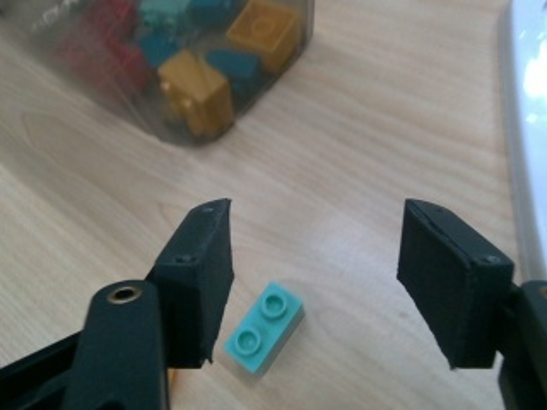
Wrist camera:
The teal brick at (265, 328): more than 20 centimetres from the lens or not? no
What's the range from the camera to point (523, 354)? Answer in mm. 64 millimetres
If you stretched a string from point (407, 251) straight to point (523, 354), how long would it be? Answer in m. 0.036 metres
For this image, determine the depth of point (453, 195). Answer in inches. 6.8 inches
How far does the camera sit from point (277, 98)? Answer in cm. 21.8 centimetres
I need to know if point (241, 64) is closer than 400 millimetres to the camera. yes
